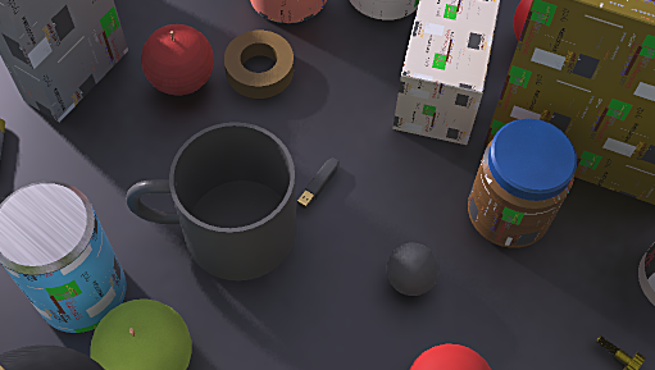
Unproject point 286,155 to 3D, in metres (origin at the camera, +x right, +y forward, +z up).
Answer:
(-0.029, 0.626, 0.021)

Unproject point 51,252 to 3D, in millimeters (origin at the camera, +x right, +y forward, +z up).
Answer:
(-172, 553, -42)

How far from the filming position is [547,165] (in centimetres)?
61.8

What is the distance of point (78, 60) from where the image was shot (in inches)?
28.19

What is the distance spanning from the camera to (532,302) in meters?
0.67

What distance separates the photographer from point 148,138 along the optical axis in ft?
2.41

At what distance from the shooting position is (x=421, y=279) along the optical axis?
64.4 cm

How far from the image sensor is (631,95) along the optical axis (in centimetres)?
61.0

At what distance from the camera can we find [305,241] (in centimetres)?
69.3

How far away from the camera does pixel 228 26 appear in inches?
31.12

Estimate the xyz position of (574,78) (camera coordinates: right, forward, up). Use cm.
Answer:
(17.7, 61.8, 7.6)

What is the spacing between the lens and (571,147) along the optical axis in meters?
0.63
